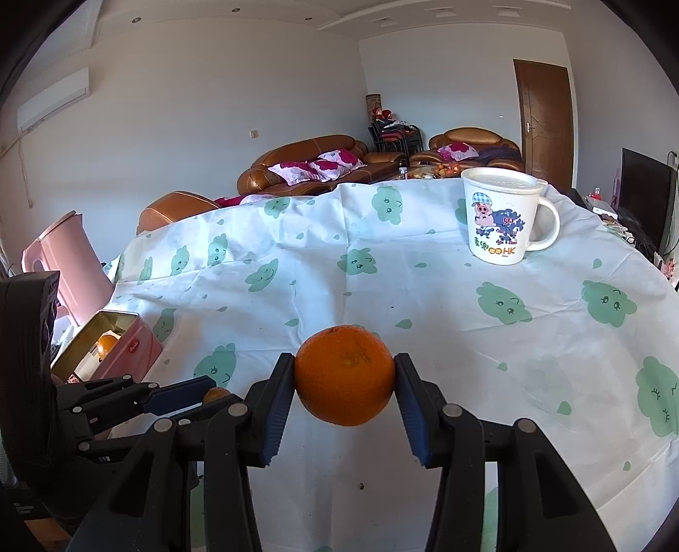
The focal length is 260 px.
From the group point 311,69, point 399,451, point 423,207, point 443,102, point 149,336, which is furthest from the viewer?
point 443,102

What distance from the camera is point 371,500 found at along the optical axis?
0.342ft

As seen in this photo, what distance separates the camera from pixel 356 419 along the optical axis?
99 mm

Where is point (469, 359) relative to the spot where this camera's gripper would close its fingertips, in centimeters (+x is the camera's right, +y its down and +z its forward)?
(9.1, 1.2, 4.1)

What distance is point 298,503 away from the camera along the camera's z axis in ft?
0.35

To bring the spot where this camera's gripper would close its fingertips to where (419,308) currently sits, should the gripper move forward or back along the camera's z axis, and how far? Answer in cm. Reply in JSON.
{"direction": "forward", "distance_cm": 9.6}

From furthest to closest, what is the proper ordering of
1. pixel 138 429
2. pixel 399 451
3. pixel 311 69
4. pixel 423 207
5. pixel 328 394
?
1. pixel 311 69
2. pixel 423 207
3. pixel 138 429
4. pixel 399 451
5. pixel 328 394

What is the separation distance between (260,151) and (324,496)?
125.54 inches

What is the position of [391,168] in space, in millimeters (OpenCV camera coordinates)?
(616, -1558, 2973)

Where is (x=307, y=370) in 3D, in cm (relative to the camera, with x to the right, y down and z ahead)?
(-1.5, 3.2, 10.4)

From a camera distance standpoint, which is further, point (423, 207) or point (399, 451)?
point (423, 207)

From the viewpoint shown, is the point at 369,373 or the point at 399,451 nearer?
the point at 369,373

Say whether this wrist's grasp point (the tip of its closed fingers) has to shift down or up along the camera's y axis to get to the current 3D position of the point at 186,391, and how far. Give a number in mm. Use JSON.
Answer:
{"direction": "down", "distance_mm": 30}

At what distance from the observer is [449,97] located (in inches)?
116.77

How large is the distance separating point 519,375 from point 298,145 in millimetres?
3257

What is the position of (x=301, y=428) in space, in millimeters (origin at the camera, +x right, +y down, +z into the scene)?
(-26, 87, 149)

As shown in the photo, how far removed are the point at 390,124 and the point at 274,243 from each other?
13.451 ft

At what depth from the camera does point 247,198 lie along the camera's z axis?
142.5cm

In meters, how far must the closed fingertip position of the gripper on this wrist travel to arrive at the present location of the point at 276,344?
0.11

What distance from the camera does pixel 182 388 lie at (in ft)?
0.47

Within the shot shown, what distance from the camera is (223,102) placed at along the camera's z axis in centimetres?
202.9

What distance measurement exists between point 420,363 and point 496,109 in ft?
14.26

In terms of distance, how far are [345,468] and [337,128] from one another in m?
4.15

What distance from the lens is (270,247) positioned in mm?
382

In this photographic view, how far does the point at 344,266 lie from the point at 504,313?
0.599 ft

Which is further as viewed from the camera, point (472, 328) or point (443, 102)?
point (443, 102)

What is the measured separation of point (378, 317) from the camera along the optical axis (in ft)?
0.73
